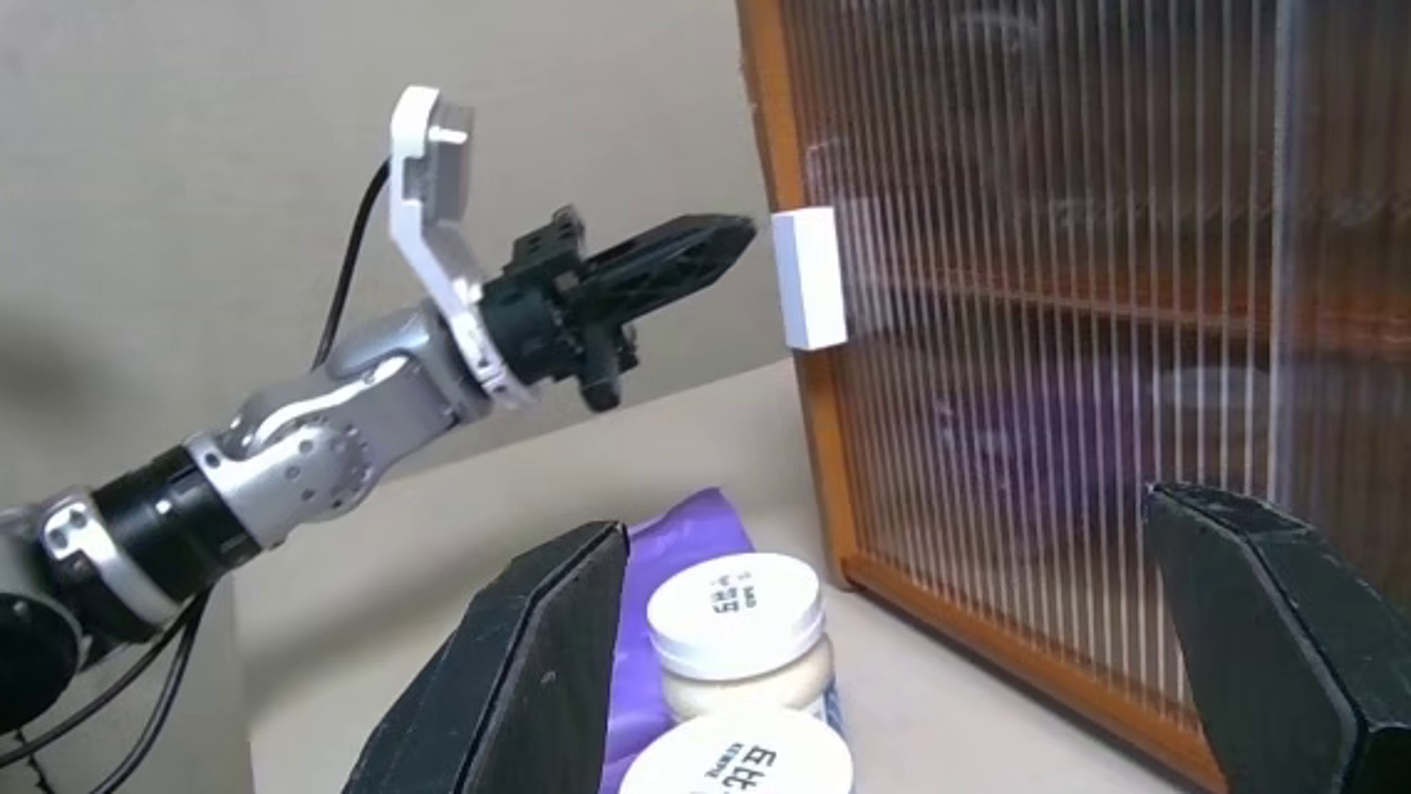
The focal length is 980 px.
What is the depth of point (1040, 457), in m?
0.313
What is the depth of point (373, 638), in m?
0.466
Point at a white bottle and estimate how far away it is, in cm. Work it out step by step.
Pixel: (740, 638)
Opposite edges: (657, 656), (827, 636)
Span in the image = √((827 - 657)² + (656 - 636)²) = 171 px
Real span ≈ 5.0 cm
Distance from the camera = focal length · real span / span in the image = 980 · 5.0 / 171 = 28.7 cm
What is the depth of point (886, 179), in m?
0.343
